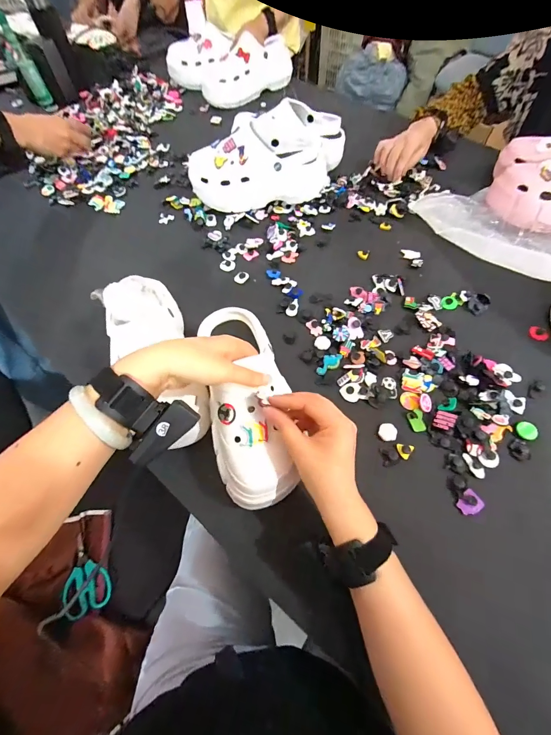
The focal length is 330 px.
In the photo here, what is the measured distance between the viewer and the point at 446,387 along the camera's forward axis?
1.516ft

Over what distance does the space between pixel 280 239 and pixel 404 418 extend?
39.3 cm

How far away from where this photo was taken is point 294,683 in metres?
0.358

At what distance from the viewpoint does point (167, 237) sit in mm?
635

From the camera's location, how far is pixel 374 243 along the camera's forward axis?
618 millimetres

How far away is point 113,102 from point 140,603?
1.210 m

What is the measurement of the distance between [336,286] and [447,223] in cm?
24.9

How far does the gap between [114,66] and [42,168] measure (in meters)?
0.582

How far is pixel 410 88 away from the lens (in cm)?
215.3

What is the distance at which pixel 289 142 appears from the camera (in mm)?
631

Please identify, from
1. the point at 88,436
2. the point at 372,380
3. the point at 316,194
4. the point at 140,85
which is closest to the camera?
the point at 88,436

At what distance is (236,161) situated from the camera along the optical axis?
603mm

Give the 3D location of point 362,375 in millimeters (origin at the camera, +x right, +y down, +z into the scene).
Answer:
(125, 12, 465)

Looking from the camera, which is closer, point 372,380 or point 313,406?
point 313,406

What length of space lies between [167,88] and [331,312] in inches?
35.95

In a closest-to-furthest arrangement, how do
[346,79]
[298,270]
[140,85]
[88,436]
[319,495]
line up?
1. [88,436]
2. [319,495]
3. [298,270]
4. [140,85]
5. [346,79]

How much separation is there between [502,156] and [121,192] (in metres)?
0.796

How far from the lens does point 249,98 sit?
896mm

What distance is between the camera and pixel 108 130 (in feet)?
2.677

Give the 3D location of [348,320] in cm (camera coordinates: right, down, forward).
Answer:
(11.4, -7.3, 51.1)

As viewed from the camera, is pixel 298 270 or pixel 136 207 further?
pixel 136 207

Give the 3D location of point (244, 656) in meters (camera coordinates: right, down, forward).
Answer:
(-0.037, 0.340, 0.384)

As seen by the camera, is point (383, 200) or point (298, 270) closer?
point (298, 270)
